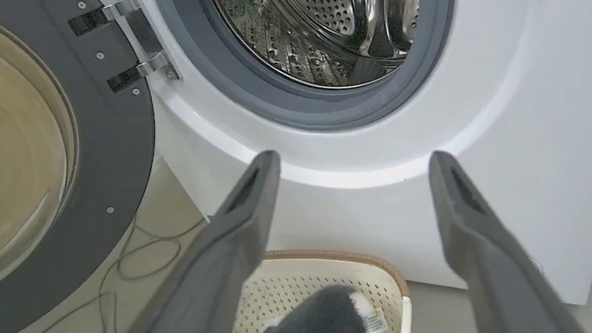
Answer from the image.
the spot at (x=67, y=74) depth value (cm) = 43.5
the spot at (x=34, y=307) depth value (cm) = 48.7
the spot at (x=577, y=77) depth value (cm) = 28.2
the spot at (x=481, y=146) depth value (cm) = 36.9
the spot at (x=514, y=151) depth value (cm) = 35.4
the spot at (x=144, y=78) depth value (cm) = 50.0
